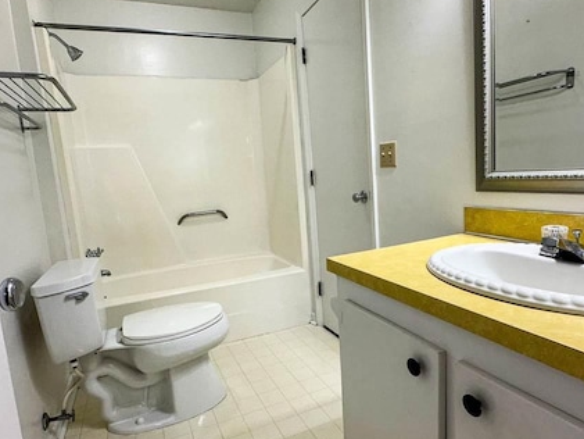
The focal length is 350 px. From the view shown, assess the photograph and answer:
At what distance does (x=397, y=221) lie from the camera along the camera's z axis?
1517 mm

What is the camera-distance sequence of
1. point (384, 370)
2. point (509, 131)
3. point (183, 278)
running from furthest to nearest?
point (183, 278)
point (509, 131)
point (384, 370)

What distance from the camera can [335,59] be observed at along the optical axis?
1844 mm

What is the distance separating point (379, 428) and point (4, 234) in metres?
1.33

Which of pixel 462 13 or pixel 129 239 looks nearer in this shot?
pixel 462 13

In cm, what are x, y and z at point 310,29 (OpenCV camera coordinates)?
(9, -107, 203)

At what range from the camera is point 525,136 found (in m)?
1.03

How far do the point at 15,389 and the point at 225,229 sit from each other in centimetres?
195

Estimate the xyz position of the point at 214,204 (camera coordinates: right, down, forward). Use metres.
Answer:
(-0.66, -0.12, 2.92)

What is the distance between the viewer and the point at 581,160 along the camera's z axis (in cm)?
92

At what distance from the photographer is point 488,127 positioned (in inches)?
42.8

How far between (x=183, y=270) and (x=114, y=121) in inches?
48.2

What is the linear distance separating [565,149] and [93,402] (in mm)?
2149

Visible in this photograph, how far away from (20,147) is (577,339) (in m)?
1.87

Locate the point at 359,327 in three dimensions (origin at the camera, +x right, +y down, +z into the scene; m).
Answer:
(0.17, 0.27, 0.91)

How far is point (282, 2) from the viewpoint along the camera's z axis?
2299 millimetres

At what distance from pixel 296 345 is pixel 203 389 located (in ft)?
2.26

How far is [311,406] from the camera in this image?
1582 millimetres

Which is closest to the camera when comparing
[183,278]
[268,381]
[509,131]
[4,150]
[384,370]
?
[384,370]

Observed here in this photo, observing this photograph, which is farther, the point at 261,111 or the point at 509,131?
the point at 261,111

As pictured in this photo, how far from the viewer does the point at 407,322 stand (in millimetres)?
773

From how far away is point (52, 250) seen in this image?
1.73 m

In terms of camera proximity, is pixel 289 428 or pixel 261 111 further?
pixel 261 111
